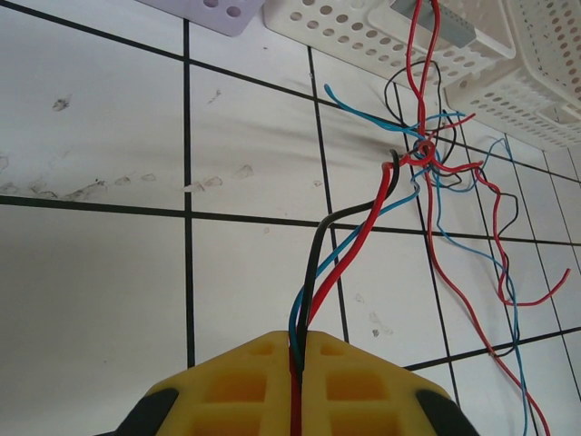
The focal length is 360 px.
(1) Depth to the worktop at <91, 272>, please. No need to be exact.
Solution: Approximately 6 in
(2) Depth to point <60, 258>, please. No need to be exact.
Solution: Approximately 6 in
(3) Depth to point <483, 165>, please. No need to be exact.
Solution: Approximately 15 in
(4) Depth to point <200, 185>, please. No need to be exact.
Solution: Approximately 8 in
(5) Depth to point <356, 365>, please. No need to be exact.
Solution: Approximately 3 in
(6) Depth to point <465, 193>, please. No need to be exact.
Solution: Approximately 14 in
